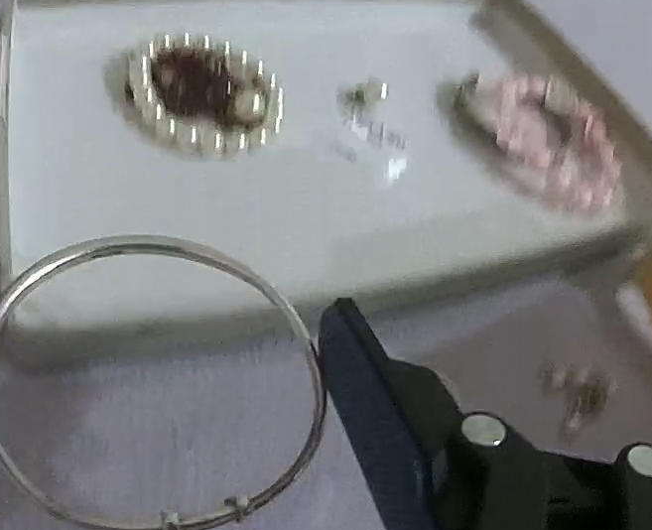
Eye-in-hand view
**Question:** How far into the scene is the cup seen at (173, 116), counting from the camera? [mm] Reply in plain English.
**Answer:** No cup in view, so I can't say.

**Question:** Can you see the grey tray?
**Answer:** yep

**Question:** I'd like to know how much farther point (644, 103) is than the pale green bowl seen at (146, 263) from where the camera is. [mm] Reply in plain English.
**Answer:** I don't see the pale green bowl anywhere in the frame.

